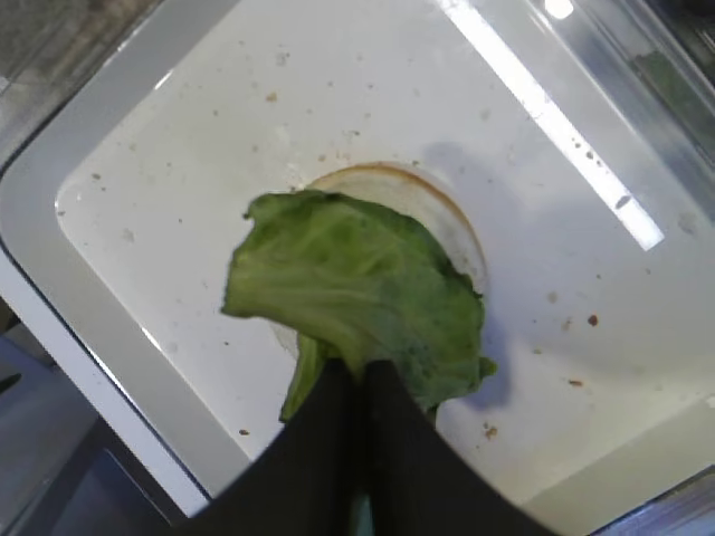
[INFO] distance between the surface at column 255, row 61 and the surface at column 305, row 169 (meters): 0.047
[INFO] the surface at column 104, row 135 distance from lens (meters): 0.235
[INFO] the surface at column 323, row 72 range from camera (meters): 0.215
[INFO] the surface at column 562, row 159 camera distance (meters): 0.205
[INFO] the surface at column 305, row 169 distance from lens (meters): 0.223
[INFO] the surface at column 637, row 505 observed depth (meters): 0.201
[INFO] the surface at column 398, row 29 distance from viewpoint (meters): 0.208
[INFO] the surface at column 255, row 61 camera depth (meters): 0.220
